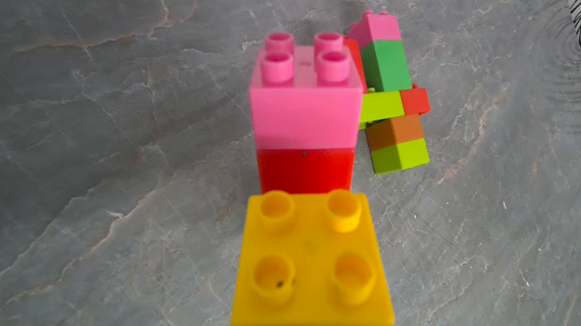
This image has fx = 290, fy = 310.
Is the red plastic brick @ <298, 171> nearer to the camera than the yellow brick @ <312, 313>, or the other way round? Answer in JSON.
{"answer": "yellow brick"}
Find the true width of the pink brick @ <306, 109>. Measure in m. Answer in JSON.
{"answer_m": 0.031}
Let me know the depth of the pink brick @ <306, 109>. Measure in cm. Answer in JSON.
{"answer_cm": 8.2}
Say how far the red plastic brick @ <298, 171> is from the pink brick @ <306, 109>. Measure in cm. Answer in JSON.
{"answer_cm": 2.2}
